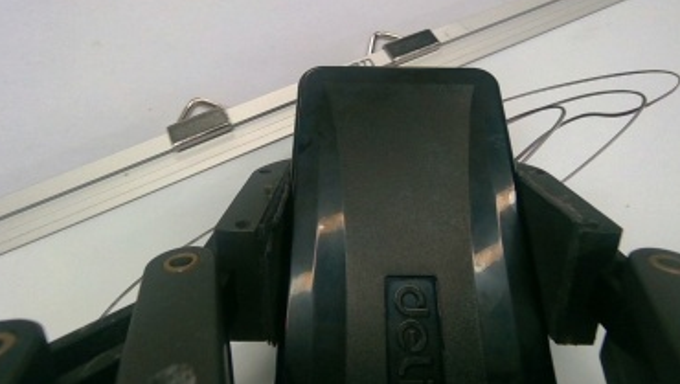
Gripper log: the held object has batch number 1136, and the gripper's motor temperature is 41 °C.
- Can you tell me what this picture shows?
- A robot gripper is holding a dark deli-branded object, with a metal-edged strip with two clips and a thin looping wire on the white surface behind it.
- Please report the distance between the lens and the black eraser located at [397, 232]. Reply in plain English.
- Judging by eye, the black eraser located at [397, 232] is 7.2 centimeters from the camera.
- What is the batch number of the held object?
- Batch number 1136
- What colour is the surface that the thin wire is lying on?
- The surface under the wire is white.
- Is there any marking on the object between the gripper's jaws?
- Yes, it has raised lettering that reads "deli" inside a recessed rectangle.
